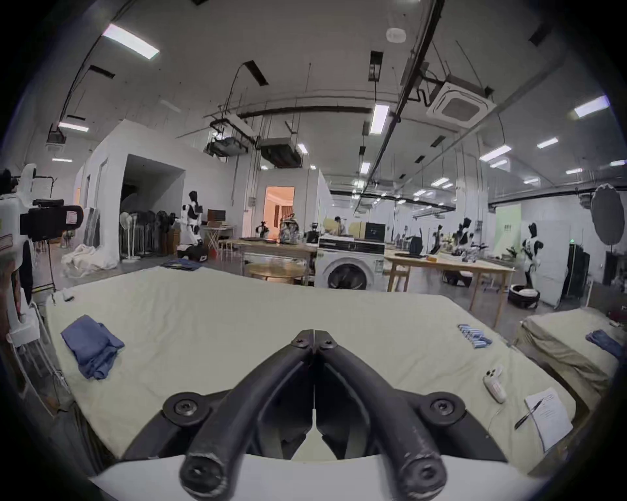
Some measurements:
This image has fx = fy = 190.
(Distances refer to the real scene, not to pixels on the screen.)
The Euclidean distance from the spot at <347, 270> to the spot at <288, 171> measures 5.97 metres.
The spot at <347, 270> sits 1.62 metres from the camera.
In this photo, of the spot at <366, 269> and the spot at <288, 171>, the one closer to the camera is the spot at <366, 269>.
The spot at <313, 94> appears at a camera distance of 4.45 metres.
